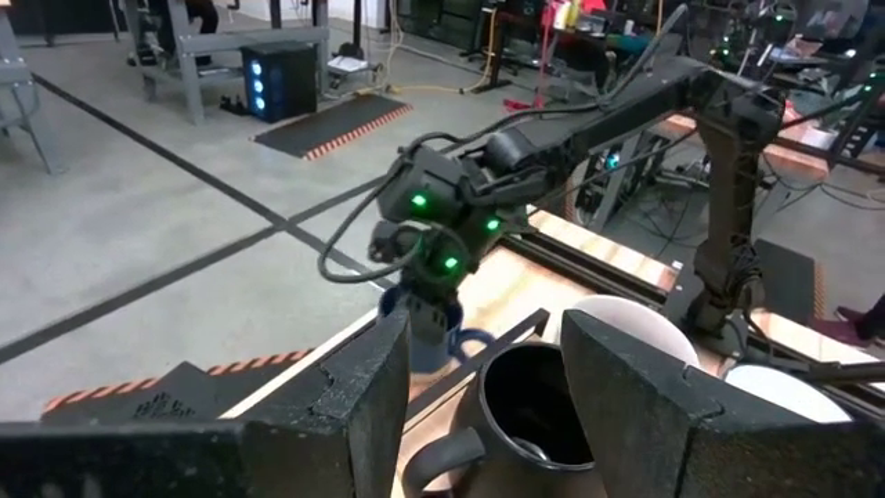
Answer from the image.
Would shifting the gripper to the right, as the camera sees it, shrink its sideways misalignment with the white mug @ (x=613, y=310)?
Yes

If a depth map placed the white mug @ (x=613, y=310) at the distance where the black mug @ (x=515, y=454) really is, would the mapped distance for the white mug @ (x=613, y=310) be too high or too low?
Too low

